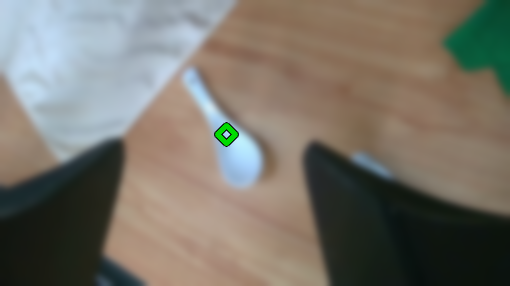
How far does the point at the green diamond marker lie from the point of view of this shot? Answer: roughly 32.6 cm
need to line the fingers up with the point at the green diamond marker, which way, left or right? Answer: right
